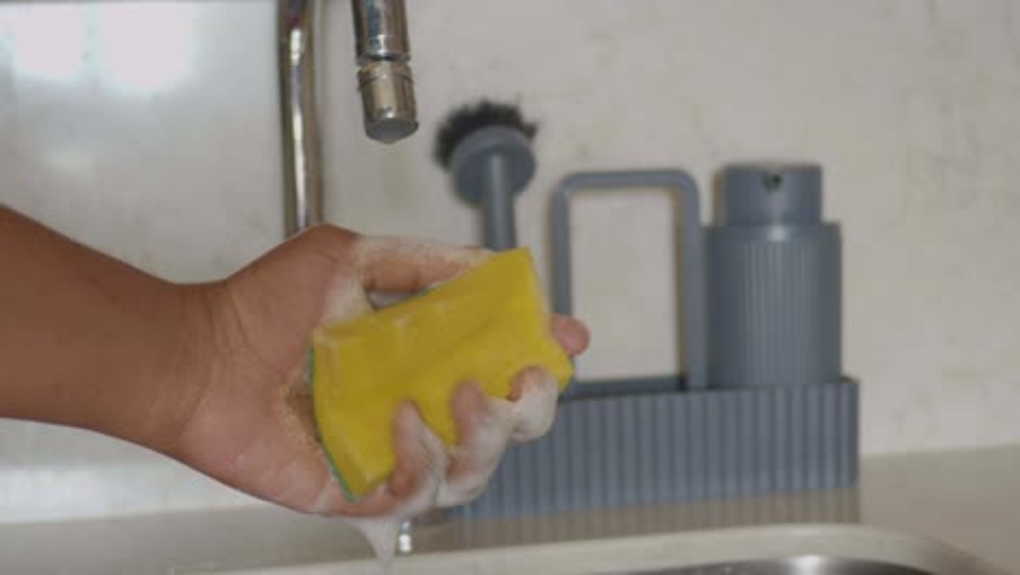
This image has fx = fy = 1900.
the yellow sponge depth from viewpoint (cm):
69
